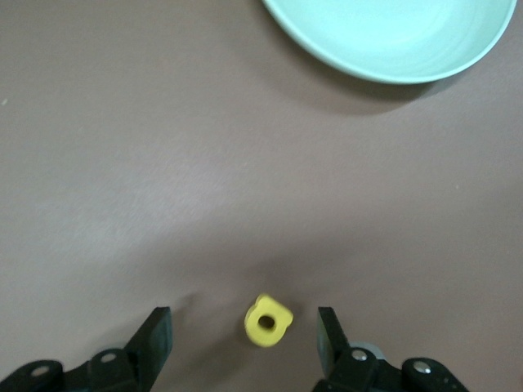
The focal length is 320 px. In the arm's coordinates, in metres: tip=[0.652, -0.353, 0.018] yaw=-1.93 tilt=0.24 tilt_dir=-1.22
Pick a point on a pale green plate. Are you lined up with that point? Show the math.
Pale green plate: at (392, 42)
Spot straight below the gripper: (238, 304)
Offset right in the picture ~ 0.111 m
Offset up in the picture ~ 0.176 m
Picture right, in the arm's axes = (cos(yaw), sin(yaw)) = (cos(-1.93), sin(-1.93)) = (-0.352, -0.936)
Picture up, in the arm's axes = (-sin(yaw), cos(yaw)) = (0.936, -0.352)
Move = offset right * picture right + offset up * picture up = 0.111 * (-0.352, -0.936) + 0.176 * (0.936, -0.352) = (0.126, -0.166) m
New position = tip + move = (0.652, -0.353) + (0.126, -0.166) = (0.778, -0.519) m
Distance to move = sqrt(0.126**2 + (-0.166)**2) = 0.208 m
Lined up (within 0.02 m)? 0.208 >= 0.02, so no
